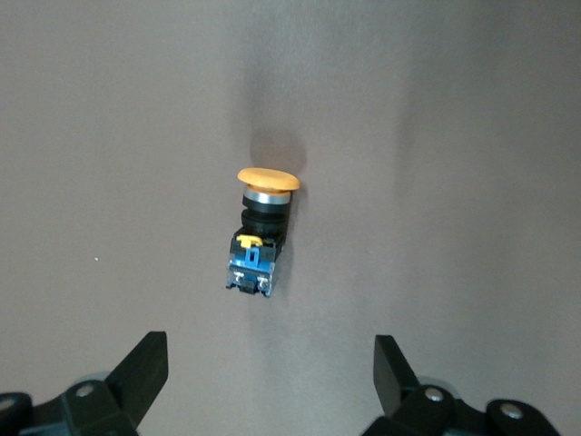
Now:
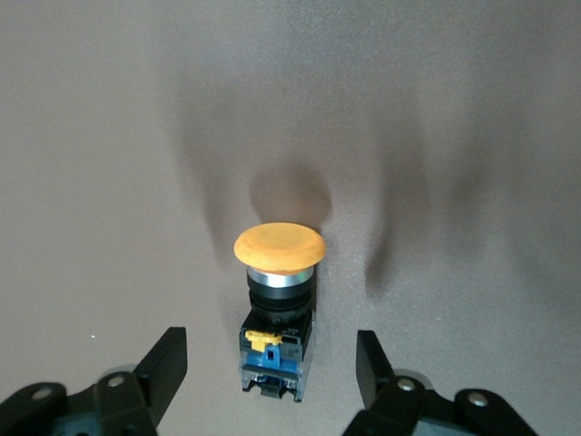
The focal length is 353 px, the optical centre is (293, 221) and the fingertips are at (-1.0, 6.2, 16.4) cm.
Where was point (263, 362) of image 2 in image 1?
[245, 263]
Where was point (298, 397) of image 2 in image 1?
[268, 293]
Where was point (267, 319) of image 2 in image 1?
[253, 228]
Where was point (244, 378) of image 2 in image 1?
[228, 277]
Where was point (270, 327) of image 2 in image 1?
[254, 234]
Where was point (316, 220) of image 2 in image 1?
[294, 170]
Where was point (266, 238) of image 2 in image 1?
[260, 172]
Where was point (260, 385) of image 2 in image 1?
[240, 286]
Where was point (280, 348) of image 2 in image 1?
[260, 250]
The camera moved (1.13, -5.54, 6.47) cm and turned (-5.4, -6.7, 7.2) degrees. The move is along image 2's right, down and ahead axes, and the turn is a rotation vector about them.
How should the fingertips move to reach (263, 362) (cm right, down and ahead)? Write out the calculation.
In image 1: (245, 263)
Lens distortion: small
Without the rotation = (245, 263) rotated by (5.4, 6.7, -7.2) degrees = (290, 232)
Parallax in y = 232 - 362 = -130 px
Pixels from centre = 232 - 221 = 11 px
Depth = (focal length · move down - pixels from centre · move ahead) / parallax = (353 · (-5.54) - 11 · 6.47) / (-130) = (-1955.62 - 71.17) / (-130) = -2026.79 / (-130) = 15.6 cm
Right of the camera = (x - centre x) · depth / focal length = (263 - 293) · 15.6 / 353 = -1.3 cm
Down from the camera = (y - centre y) · depth / focal length = (362 - 221) · 15.6 / 353 = 6.2 cm
Offset = (right, down, depth) - fingertips = (-1.3, 6.2, 15.6) - (-1.0, 6.2, 16.4) = (-0.3, 0.0, -0.8) cm
Would closing now pinch that exact spot? yes
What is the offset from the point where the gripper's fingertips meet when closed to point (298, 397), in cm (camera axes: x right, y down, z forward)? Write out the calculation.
In image 1: (268, 293)
Lens distortion: small
Without the rotation = (268, 293) rotated by (5.4, 6.7, -7.2) degrees = (316, 259)
Parallax in y = 259 - 397 = -138 px
Pixels from centre = 259 - 221 = 38 px
Depth = (focal length · move down - pixels from centre · move ahead) / parallax = (353 · (-5.54) - 38 · 6.47) / (-138) = (-1955.62 - 245.86) / (-138) = -2201.48 / (-138) = 16.0 cm
Right of the camera = (x - centre x) · depth / focal length = (298 - 293) · 16.0 / 353 = 0.2 cm
Down from the camera = (y - centre y) · depth / focal length = (397 - 221) · 16.0 / 353 = 8.0 cm
Offset = (right, down, depth) - fingertips = (0.2, 8.0, 16.0) - (-1.0, 6.2, 16.4) = (1.2, 1.8, -0.4) cm
Would closing now pinch that exact spot? maybe
